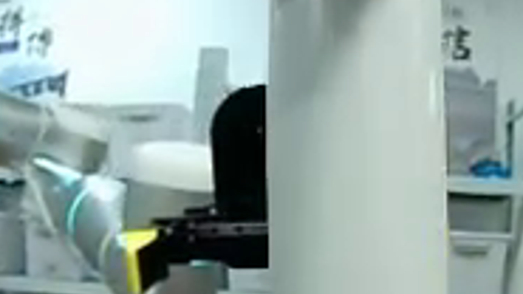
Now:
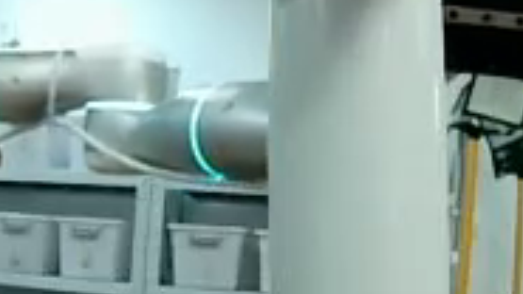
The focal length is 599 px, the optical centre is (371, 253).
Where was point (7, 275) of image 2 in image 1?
[42, 283]
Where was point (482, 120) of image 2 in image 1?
out of view
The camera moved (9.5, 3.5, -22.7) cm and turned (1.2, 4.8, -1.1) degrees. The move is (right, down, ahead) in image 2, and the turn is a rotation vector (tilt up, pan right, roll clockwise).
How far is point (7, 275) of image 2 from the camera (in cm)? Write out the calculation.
In image 1: (42, 283)
Lens distortion: too large to triangulate
Depth ≈ 205.8 cm
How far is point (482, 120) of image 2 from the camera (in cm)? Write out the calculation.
In image 1: out of view, so can't triangulate
Depth ≈ 209.8 cm
